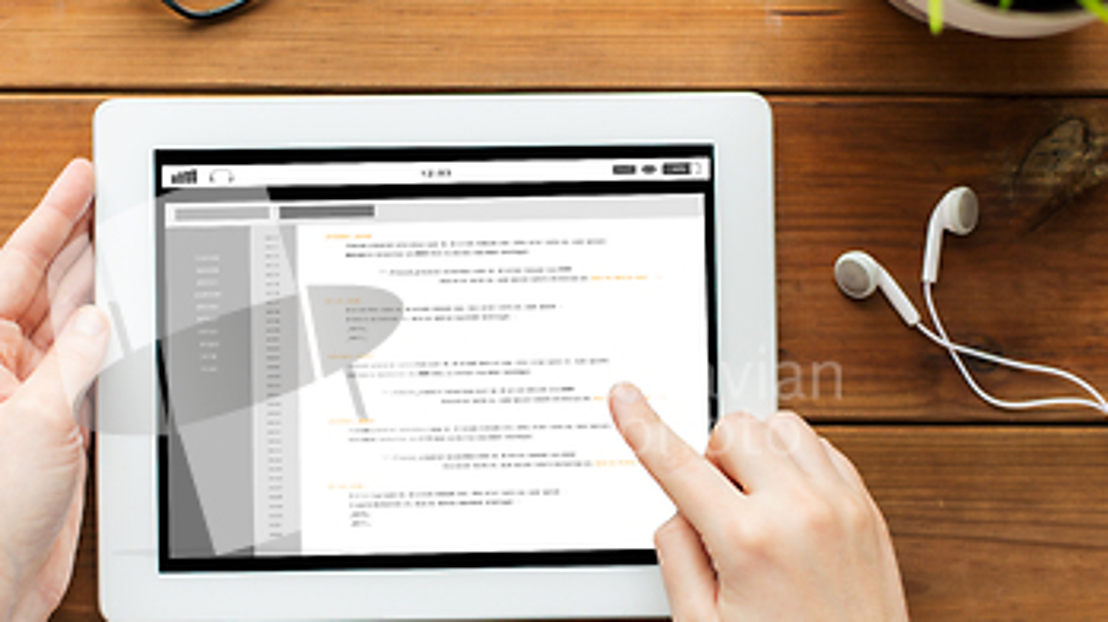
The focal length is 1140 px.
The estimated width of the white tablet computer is twenty-five centimetres.
